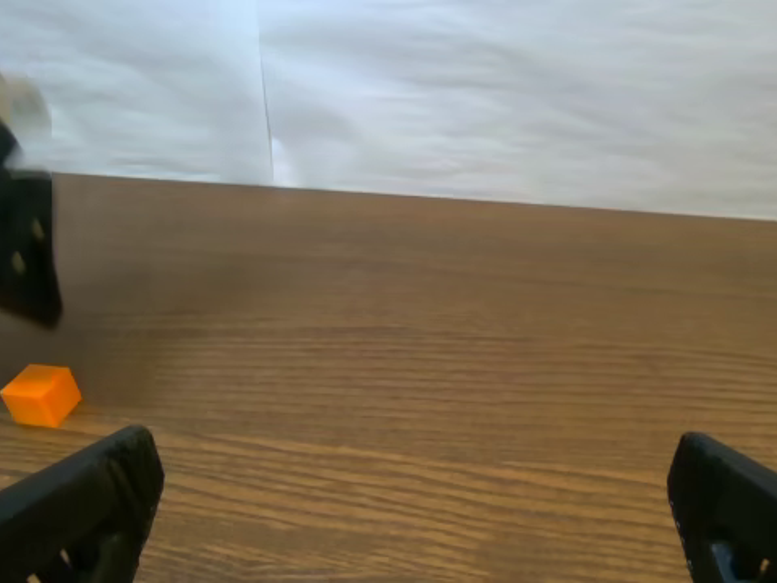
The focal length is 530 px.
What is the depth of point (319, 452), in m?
0.311
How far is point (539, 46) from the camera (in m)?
0.537
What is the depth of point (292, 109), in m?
0.599
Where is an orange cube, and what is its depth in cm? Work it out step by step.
Position in the image: (42, 391)
Edges: (15, 420), (68, 373)
Span in pixels = sqrt((68 - 15)^2 + (420 - 373)^2) = 71 px
Real span: about 4.2 cm
Depth = focal length * real span / span in pixels = 530 * 4.2 / 71 = 31.4 cm
